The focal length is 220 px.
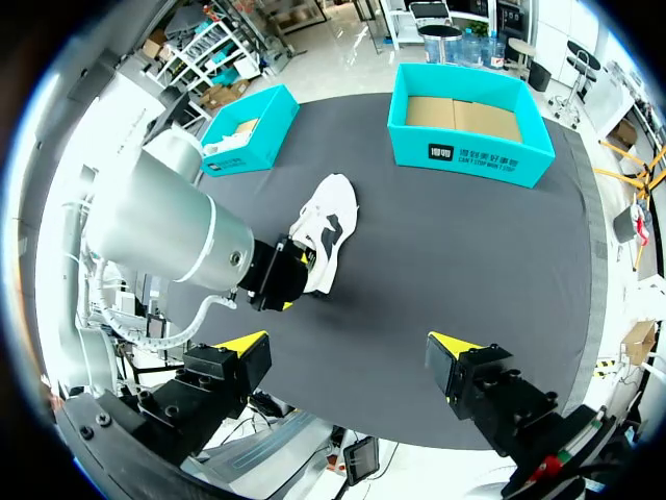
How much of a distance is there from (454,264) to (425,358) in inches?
8.15

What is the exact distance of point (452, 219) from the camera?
0.442m

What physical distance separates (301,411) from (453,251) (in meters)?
0.903

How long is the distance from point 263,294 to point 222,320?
429mm

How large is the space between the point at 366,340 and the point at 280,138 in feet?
2.206

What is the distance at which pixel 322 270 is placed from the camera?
0.459 metres

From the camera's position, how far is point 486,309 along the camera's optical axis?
380mm

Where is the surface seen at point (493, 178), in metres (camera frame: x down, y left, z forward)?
(-0.188, -0.349, 0.422)

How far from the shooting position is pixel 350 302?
0.473 meters

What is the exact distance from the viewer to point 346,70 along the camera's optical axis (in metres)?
1.861

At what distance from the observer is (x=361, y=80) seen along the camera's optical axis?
1726mm

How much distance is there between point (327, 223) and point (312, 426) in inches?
32.82

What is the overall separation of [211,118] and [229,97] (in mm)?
504

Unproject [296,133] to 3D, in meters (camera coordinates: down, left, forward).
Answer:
(-0.420, 0.184, 0.652)

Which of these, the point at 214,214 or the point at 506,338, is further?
the point at 506,338

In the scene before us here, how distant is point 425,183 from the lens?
18.80 inches

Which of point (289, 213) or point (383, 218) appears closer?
point (383, 218)

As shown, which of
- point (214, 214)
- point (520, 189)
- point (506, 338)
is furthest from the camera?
point (520, 189)

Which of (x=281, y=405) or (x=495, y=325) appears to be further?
(x=281, y=405)

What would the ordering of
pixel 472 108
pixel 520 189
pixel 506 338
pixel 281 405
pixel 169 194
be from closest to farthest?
pixel 169 194, pixel 506 338, pixel 520 189, pixel 472 108, pixel 281 405

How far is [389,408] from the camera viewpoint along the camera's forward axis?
1.287 feet

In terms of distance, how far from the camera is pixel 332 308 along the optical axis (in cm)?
48.2

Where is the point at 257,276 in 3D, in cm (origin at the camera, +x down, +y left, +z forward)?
(2.7, 12.5, 27.8)
